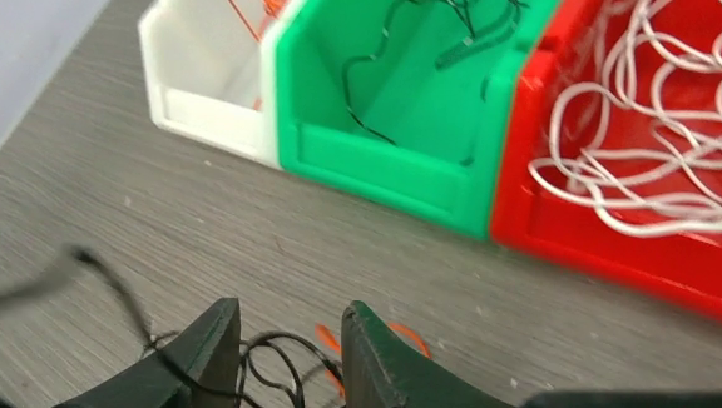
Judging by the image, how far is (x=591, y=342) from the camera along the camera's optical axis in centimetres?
22.3

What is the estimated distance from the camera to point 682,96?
251 mm

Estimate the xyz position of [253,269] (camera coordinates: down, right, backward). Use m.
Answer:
(0.037, -0.061, -0.302)

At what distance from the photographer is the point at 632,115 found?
256mm

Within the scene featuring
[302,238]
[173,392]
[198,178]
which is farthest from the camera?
[198,178]

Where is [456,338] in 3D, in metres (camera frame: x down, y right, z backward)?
(0.060, 0.042, -0.242)

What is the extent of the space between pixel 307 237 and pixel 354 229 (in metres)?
0.028

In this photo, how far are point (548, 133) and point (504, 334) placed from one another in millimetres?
86

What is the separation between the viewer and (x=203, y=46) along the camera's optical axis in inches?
14.30

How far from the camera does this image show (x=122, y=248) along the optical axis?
1.154 ft

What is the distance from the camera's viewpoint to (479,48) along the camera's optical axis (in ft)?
1.054

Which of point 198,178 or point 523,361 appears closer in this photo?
point 523,361

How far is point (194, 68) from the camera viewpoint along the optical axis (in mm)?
362

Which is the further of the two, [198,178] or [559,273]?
[198,178]

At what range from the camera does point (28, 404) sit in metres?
0.312

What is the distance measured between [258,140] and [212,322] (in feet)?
0.633

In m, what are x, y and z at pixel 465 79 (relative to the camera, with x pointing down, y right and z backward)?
(-0.068, 0.056, -0.313)

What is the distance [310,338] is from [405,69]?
169mm

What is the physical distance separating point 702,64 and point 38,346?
0.398m

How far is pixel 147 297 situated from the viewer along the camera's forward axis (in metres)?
0.321

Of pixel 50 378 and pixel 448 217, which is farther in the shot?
pixel 50 378

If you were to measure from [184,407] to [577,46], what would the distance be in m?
0.195

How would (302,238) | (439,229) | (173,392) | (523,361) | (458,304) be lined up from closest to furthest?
(173,392), (523,361), (458,304), (439,229), (302,238)
